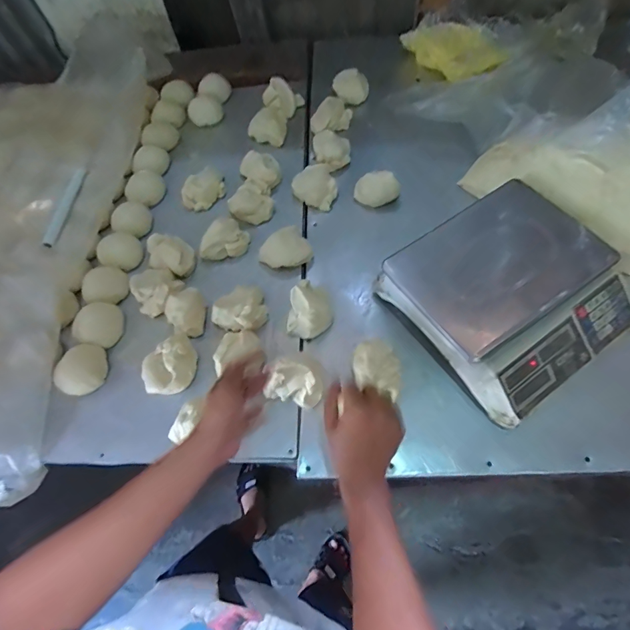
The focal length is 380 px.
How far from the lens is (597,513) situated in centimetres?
113.9

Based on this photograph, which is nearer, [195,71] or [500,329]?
[500,329]

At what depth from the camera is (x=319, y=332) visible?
2.330 feet

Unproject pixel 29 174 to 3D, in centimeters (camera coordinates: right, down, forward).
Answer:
(-67.4, -33.2, 90.8)

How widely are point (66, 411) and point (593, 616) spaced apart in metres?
1.500

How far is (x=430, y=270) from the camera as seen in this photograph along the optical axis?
2.257ft

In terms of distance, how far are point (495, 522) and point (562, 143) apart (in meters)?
1.100

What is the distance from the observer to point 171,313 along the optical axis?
0.725m

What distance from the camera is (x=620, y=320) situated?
2.113 ft

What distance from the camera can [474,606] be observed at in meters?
1.147

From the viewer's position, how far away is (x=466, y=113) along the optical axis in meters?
0.806

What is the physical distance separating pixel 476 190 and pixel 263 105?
58.1 cm

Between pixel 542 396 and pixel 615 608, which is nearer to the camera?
pixel 542 396

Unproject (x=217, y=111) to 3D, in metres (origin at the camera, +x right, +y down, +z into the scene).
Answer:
(-0.269, -0.558, 1.055)

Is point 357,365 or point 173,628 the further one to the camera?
point 357,365

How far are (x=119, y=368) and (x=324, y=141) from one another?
0.678 metres

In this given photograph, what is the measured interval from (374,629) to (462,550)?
1036 mm

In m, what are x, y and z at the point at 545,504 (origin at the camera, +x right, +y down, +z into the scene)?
(0.712, 0.584, 1.186)

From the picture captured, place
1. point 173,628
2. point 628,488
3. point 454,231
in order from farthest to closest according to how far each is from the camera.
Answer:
point 628,488 → point 454,231 → point 173,628

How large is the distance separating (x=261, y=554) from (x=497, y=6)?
1.866 m

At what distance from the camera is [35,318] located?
80.9cm

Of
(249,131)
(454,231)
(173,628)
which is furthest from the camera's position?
(249,131)

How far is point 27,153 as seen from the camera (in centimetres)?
106.5
